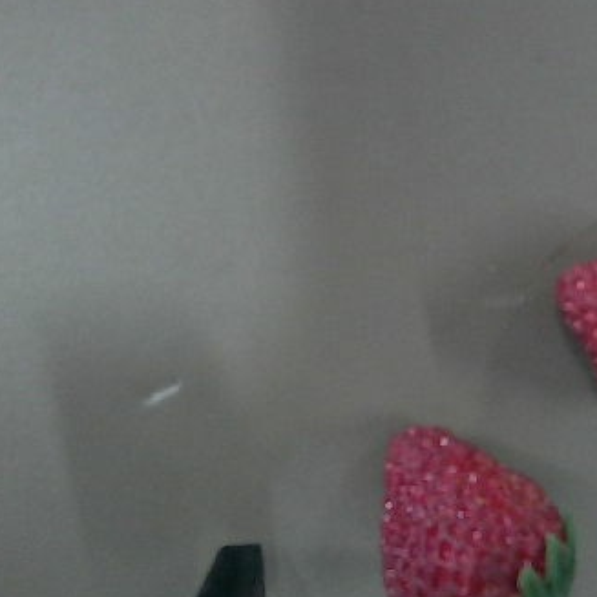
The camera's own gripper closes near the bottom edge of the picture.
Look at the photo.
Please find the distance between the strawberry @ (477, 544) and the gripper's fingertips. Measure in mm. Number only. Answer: 28
